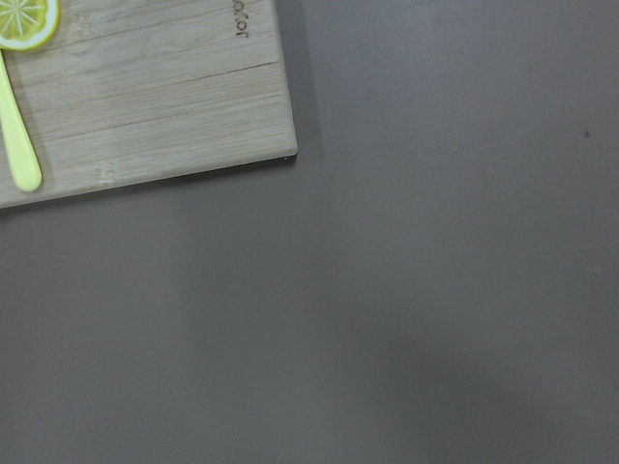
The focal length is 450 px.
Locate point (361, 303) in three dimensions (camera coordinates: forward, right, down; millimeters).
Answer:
(327, 37, 53)

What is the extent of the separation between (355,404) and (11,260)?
296mm

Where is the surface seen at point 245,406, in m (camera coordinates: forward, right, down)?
(0.343, -0.050, 0.135)

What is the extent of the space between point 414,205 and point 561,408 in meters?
0.176

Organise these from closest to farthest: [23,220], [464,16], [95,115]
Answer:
1. [464,16]
2. [95,115]
3. [23,220]

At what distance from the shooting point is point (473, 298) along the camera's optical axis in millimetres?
317

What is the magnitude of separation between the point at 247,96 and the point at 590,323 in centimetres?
28.6

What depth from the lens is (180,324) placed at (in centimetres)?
34.6

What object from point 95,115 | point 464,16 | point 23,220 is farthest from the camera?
point 23,220

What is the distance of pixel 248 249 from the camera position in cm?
33.5

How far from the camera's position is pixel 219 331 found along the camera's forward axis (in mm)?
342

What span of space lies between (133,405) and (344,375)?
0.557ft

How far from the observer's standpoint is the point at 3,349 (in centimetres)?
36.6

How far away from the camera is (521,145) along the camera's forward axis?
0.307m

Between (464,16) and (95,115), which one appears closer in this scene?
(464,16)

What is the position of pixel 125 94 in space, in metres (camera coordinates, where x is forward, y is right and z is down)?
(0.328, -0.136, -0.100)

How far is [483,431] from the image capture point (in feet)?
1.053

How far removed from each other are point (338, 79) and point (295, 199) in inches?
3.59

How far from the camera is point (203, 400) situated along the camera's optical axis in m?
0.347

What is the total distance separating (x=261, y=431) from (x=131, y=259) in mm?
166

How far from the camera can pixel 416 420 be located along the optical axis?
1.072 feet

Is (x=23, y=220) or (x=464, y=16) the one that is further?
(x=23, y=220)
